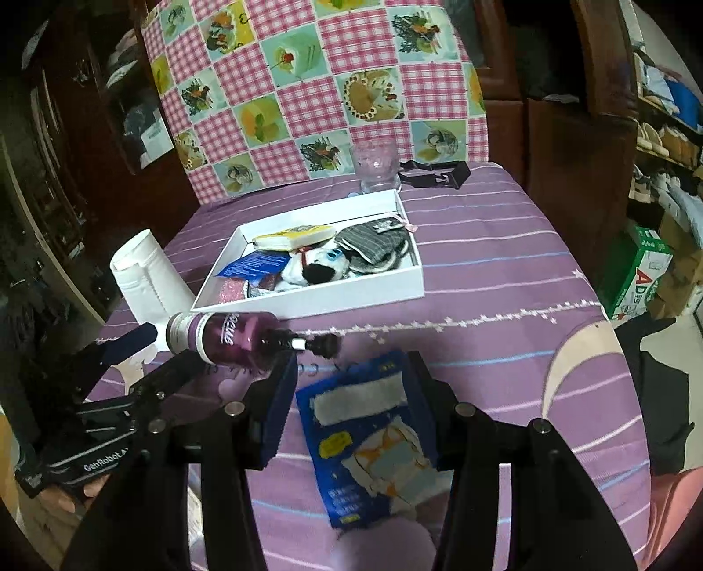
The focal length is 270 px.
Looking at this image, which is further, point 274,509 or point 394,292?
point 394,292

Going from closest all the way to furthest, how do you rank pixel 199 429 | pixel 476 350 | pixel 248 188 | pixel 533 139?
pixel 199 429
pixel 476 350
pixel 533 139
pixel 248 188

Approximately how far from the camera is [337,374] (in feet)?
0.73

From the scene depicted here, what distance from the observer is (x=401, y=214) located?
33.9cm

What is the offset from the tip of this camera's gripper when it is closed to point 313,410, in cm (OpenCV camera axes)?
(-3.0, 6.1, 7.3)

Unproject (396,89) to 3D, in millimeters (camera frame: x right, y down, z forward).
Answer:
(90, -376, 399)

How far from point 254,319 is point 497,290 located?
235mm

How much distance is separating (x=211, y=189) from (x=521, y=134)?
79.5cm

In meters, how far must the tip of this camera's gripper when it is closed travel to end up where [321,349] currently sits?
0.09

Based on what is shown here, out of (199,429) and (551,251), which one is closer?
(199,429)

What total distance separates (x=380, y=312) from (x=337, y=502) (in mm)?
179

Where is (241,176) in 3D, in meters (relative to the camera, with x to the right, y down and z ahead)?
(-0.277, -0.292, 0.618)

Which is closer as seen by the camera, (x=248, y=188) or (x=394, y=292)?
(x=394, y=292)

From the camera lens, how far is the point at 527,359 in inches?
7.22

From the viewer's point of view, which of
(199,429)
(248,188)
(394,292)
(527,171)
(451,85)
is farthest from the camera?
(248,188)

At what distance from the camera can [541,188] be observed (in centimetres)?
48.7

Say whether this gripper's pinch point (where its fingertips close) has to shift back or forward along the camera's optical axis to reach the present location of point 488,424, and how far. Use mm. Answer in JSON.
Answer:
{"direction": "back", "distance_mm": 62}

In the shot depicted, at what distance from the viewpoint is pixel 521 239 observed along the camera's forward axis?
11.39 inches

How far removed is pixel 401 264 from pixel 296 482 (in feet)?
0.73

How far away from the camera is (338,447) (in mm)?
173

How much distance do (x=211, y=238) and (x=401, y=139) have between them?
1.516 feet

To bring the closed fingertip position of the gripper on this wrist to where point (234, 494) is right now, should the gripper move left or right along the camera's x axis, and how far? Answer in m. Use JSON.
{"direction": "left", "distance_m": 0.027}

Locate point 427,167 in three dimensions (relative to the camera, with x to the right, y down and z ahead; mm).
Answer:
(165, -254, 506)

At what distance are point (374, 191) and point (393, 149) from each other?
0.273 feet

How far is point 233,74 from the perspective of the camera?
0.39 m

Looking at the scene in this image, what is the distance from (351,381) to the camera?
212 millimetres

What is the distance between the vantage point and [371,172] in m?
0.42
